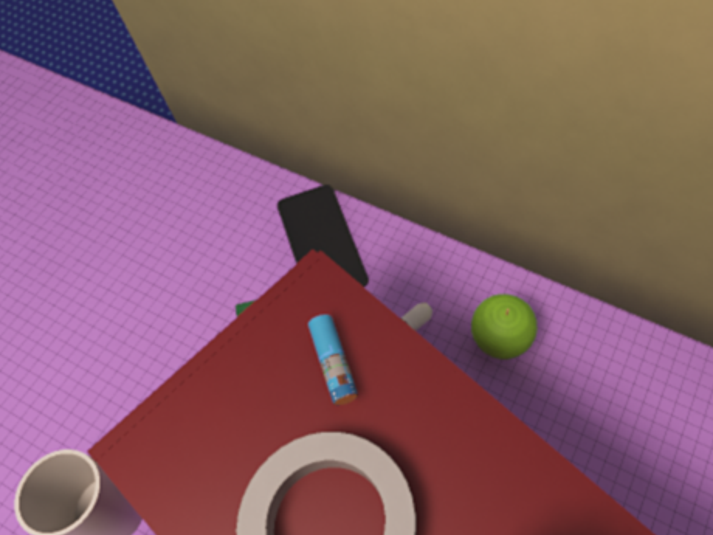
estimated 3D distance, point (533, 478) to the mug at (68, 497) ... 46.3 centimetres
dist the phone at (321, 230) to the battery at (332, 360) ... 33.9 centimetres
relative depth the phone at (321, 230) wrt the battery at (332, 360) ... 31.9 centimetres
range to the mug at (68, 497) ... 65.8 centimetres
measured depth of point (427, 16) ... 82.2 centimetres
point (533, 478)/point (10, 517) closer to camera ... Point (533, 478)
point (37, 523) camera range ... 59.5 centimetres
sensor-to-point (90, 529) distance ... 58.8 centimetres
